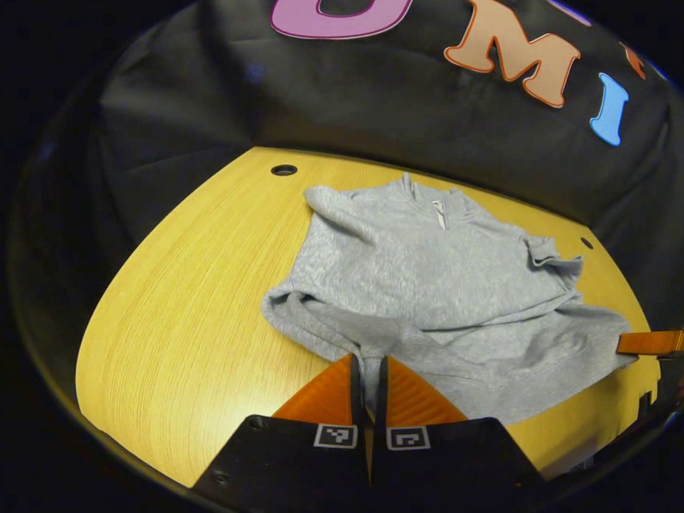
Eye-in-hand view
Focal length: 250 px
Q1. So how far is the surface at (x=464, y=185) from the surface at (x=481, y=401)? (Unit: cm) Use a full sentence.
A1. The direct distance between the surface at (x=464, y=185) and the surface at (x=481, y=401) works out to 56.2 centimeters.

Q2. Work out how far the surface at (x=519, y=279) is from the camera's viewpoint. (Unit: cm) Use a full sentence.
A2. The surface at (x=519, y=279) has a depth from the camera of 26.8 centimeters.

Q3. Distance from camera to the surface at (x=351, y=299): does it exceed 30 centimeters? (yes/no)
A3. no

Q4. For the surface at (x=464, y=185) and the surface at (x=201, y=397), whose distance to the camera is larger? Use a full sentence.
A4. Between the surface at (x=464, y=185) and the surface at (x=201, y=397), the object deeper in the scene is the surface at (x=464, y=185).

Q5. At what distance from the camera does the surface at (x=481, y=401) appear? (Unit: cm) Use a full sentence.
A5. As far as I can tell, the surface at (x=481, y=401) is 15.1 centimeters from the camera.

